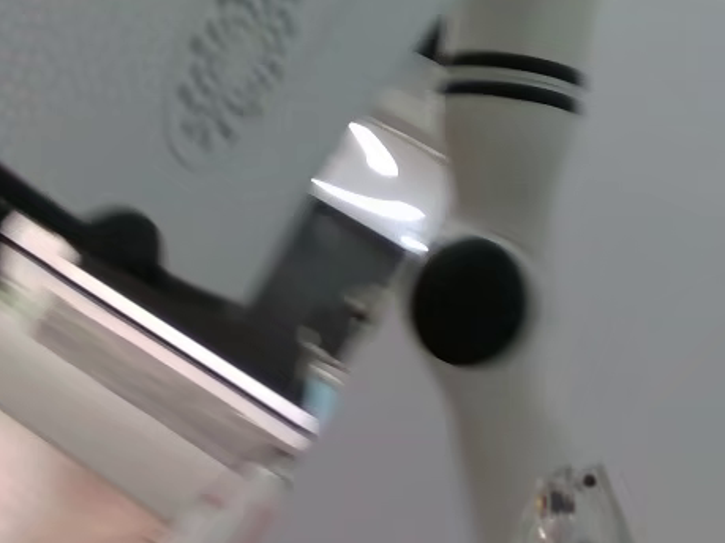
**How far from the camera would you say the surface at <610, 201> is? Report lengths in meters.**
0.720

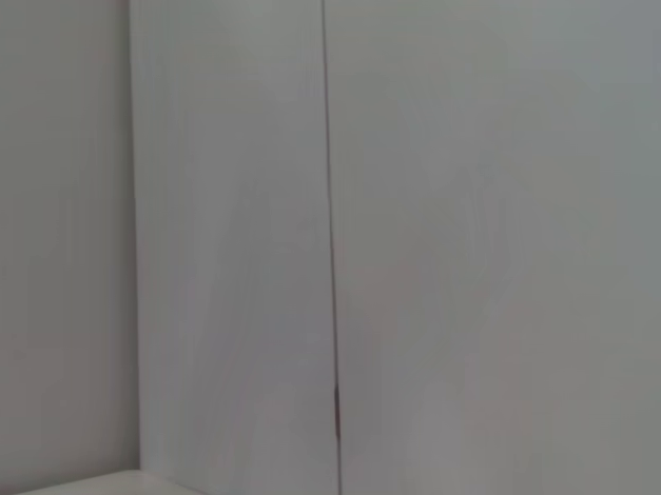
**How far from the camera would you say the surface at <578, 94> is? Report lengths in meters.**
0.429

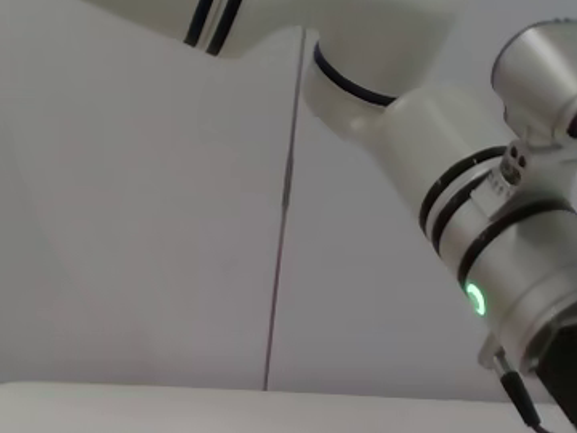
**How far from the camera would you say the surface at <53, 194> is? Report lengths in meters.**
0.744

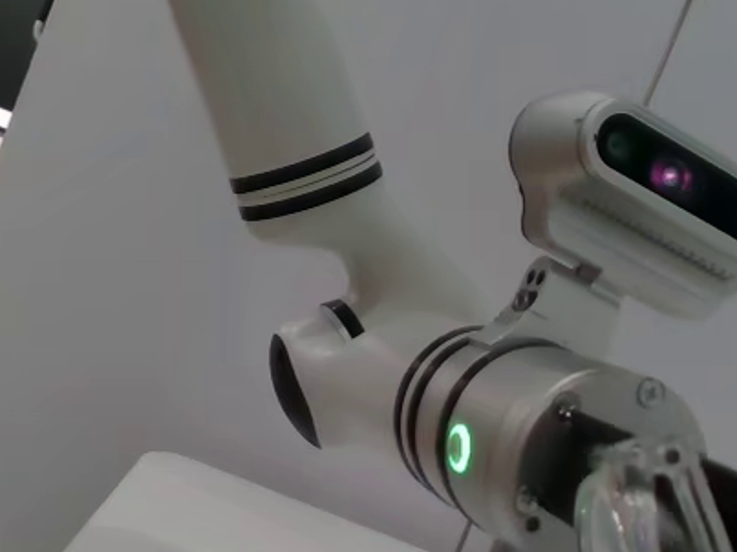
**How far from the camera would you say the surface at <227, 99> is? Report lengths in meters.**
0.406

